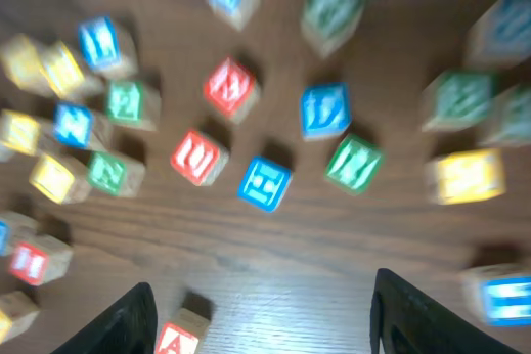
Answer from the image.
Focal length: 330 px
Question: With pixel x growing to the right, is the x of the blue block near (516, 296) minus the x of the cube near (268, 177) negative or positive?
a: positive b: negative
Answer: a: positive

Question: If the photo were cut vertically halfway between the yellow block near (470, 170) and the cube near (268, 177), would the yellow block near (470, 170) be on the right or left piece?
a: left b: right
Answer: b: right

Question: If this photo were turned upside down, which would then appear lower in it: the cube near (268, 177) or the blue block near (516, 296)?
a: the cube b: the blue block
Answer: a: the cube

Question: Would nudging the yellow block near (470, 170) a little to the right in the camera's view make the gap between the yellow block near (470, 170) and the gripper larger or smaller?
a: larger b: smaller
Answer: a: larger

